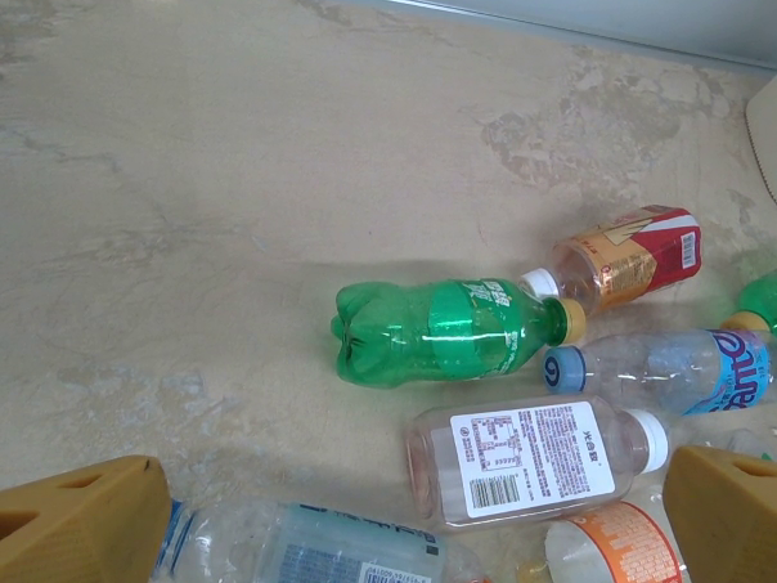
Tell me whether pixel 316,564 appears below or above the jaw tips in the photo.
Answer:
below
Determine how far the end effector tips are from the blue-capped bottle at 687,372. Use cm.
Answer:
28.6 cm
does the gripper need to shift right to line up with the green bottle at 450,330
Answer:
yes
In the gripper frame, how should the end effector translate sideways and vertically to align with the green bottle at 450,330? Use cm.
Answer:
2.3 cm right, 7.2 cm down
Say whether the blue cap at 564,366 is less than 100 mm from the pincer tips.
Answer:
no
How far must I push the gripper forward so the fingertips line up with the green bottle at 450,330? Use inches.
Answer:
6.8 in
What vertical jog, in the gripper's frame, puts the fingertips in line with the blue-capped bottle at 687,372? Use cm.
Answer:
11.5 cm down
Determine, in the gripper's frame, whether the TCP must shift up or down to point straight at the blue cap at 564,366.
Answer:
down
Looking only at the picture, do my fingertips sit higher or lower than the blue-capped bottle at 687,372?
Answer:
lower
